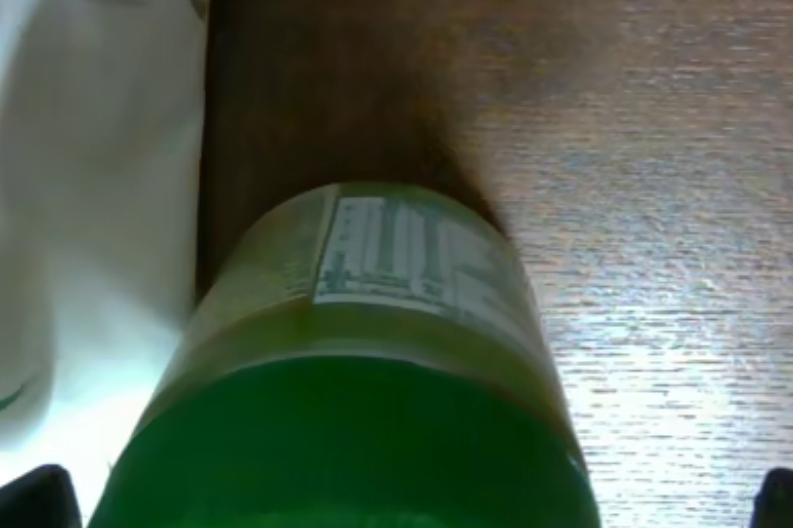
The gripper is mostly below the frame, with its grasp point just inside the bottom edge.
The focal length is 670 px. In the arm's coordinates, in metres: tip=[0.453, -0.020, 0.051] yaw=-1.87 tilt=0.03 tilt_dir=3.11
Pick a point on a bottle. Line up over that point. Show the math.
Bottle: pixel (348, 492)
Where the gripper would land: (407, 304)
Gap right in the image ≈ -0.005 m
Gap up in the image ≈ 0.024 m (measured in the arm's xy plane; from this camera angle, the point appears below the landing spot)
Image right, in the arm's axes = (cos(yaw), sin(yaw)) = (cos(-1.87), sin(-1.87)) = (-0.295, -0.956)
Image up, in the arm's axes = (-sin(yaw), cos(yaw)) = (0.956, -0.295)
Move = gap right * image right + gap up * image up = -0.005 * (-0.295, -0.956) + 0.024 * (0.956, -0.295) = (0.024, -0.002) m
Target = tip + move = (0.453, -0.020) + (0.024, -0.002) = (0.477, -0.022) m
Length of the move = sqrt(0.024^2 + (-0.002)^2) = 0.024 m
Already lined up (within 0.02 m)? 0.024 >= 0.02, so no
